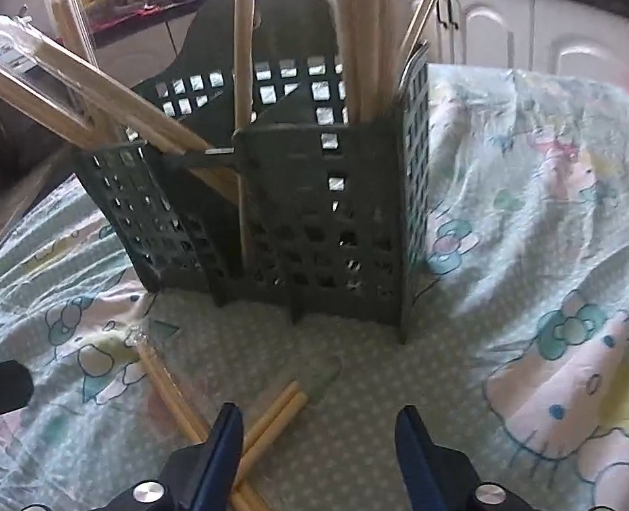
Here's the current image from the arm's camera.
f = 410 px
Query: Between point (533, 417) and point (543, 263), which is further from where the shot was taken?
Result: point (543, 263)
Query: Give an estimate of the distance between point (533, 417) and point (543, 263). Measure in mm.
Result: 100
Query: Depth of point (286, 402) from the viewer, in mm?
Result: 163
Query: Give the depth of point (382, 326) relative to the camera. Measure in mm.
Result: 195
Query: At what distance from the camera does point (42, 400) appear, in mm?
Result: 193
Query: Give me the range from the camera to point (4, 254). Measure in mm.
Result: 360
